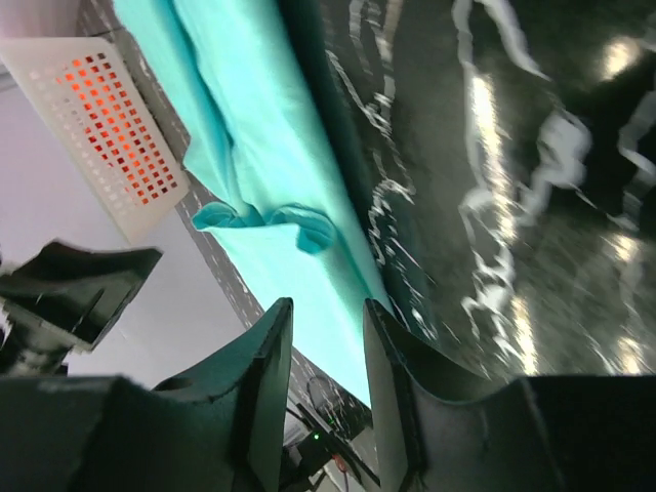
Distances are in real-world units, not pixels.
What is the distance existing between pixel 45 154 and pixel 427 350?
2.590 ft

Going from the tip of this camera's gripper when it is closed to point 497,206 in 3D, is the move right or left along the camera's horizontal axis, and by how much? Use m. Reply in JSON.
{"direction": "right", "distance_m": 0.057}

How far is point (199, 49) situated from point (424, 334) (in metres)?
0.216

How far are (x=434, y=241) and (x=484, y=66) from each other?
0.077 meters

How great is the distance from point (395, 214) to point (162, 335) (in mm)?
801

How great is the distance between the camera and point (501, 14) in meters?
0.099

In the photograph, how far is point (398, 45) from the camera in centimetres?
13.1

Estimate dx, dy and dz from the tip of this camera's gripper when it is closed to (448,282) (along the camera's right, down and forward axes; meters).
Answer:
(0.054, -0.005, 0.029)

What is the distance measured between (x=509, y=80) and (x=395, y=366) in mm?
81

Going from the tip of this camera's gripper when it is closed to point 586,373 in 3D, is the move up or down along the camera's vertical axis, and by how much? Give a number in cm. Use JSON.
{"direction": "down", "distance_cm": 2.4}

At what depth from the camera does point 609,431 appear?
0.102 ft

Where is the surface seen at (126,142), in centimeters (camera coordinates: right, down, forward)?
(-22.9, -12.0, 44.4)

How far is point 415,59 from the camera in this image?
5.05 inches

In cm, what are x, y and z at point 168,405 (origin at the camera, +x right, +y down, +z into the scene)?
(-1.8, 1.7, 4.4)

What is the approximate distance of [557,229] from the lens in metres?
0.120

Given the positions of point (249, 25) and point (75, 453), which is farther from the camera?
point (249, 25)

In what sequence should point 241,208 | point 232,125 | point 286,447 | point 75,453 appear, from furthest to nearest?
point 286,447 > point 241,208 > point 232,125 > point 75,453

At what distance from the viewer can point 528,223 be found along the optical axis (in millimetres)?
127

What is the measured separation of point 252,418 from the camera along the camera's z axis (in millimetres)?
75

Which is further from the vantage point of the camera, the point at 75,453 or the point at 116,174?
the point at 116,174

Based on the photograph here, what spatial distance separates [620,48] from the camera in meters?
0.084

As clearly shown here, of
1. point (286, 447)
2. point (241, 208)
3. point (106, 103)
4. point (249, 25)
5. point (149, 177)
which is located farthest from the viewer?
point (286, 447)

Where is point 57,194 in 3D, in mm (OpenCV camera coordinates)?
(-478, -98, 692)

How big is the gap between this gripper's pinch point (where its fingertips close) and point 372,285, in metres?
0.074

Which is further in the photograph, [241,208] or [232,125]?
[241,208]

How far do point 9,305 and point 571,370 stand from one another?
412mm

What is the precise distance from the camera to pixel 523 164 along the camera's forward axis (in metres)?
0.117
